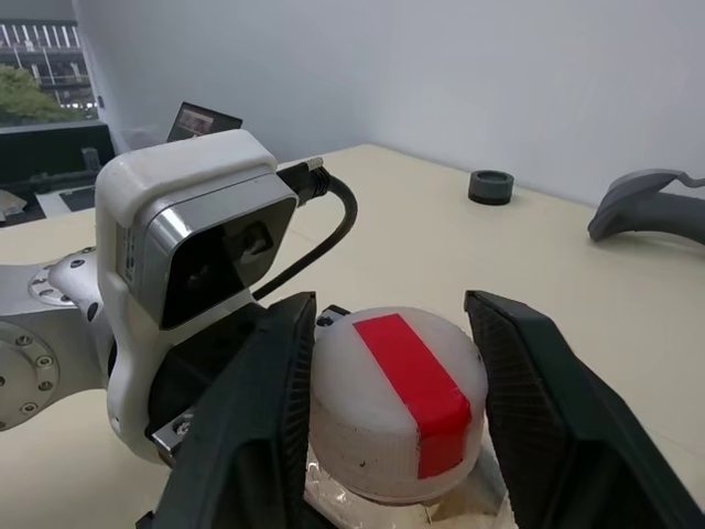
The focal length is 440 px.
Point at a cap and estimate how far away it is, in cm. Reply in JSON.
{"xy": [397, 399], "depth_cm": 8.0}
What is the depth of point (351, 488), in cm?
8.8
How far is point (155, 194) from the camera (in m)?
0.098
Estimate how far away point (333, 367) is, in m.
0.089
